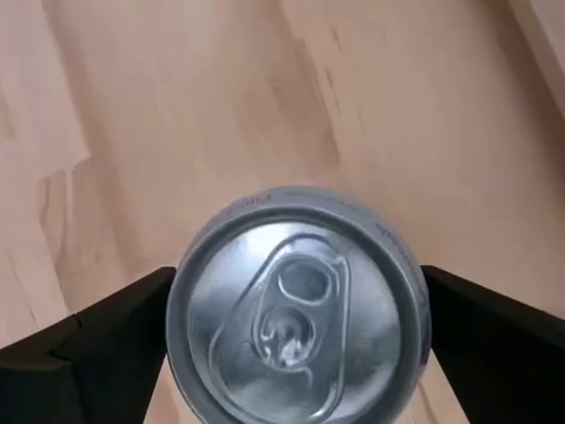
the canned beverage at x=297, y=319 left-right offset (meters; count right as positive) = -0.004
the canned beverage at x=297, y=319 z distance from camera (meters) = 0.081
